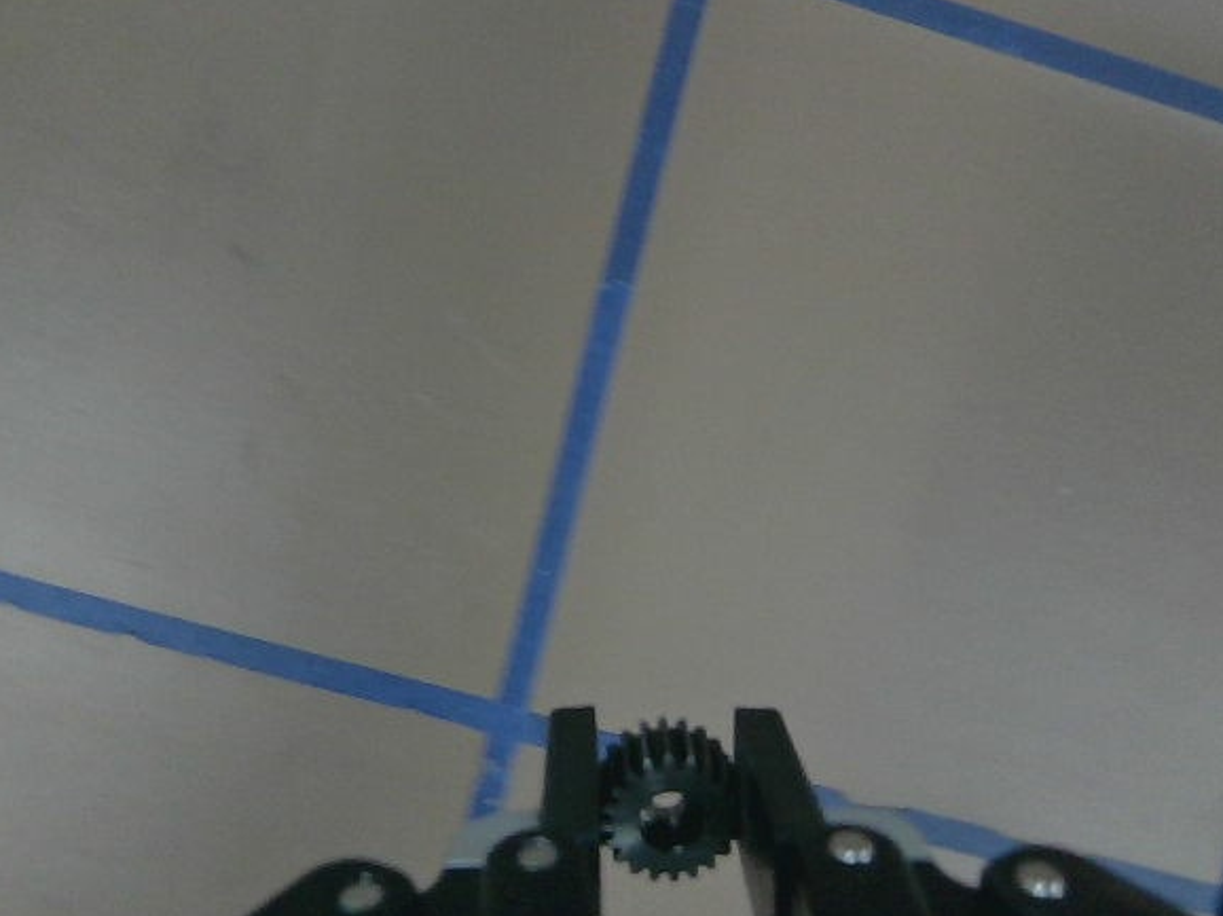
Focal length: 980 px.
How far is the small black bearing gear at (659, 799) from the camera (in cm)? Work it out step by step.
True size: about 1.8 cm
Opposite edges: (604, 799), (733, 799)
Size in pixels = 733 - 604 = 129 px
Depth = focal length * true size / size in pixels = 980 * 1.8 / 129 = 13.7 cm
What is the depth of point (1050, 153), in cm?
29.6
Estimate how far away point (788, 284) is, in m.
0.296
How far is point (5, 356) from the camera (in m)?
0.289
